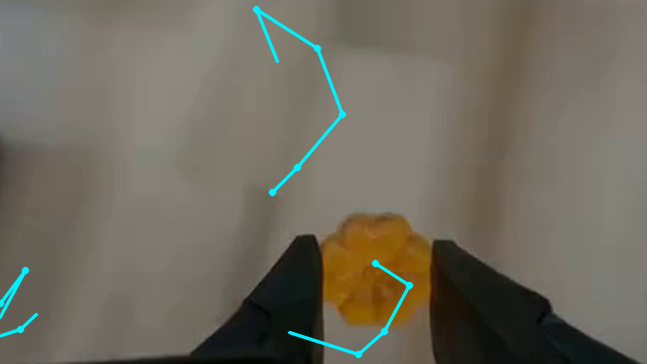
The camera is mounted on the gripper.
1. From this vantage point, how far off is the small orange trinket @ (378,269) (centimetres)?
10.4 centimetres
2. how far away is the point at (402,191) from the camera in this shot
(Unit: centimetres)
16.0 centimetres
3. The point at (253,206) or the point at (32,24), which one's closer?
The point at (253,206)
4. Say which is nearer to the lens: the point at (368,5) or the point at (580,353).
The point at (580,353)
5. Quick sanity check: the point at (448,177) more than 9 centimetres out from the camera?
Yes
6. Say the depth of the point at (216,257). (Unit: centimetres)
17.2 centimetres
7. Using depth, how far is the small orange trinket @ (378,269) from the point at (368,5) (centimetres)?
10.6 centimetres
